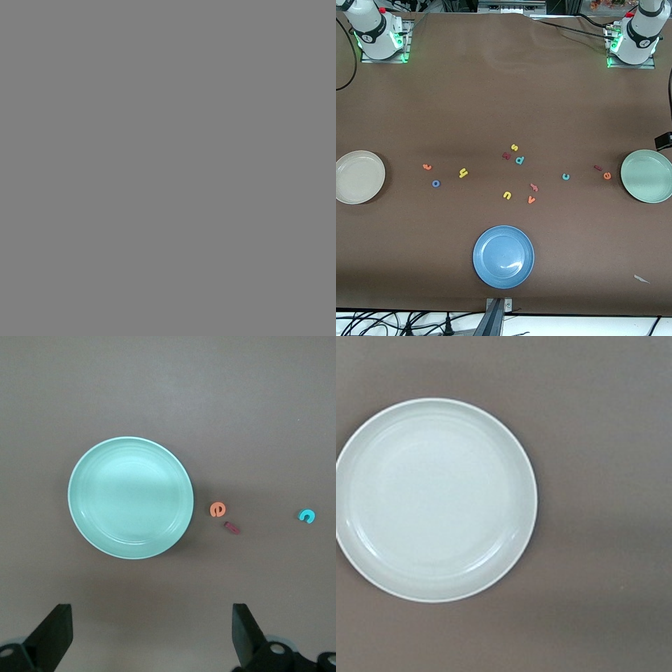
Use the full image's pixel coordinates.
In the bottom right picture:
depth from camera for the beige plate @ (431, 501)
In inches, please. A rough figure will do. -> about 20 inches
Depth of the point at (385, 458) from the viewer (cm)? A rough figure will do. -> about 49 centimeters
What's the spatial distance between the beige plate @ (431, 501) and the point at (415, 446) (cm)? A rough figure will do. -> about 6 centimeters
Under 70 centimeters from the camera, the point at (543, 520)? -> yes
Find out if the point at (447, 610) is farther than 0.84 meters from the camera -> no
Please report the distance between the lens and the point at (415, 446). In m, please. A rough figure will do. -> about 0.49 meters
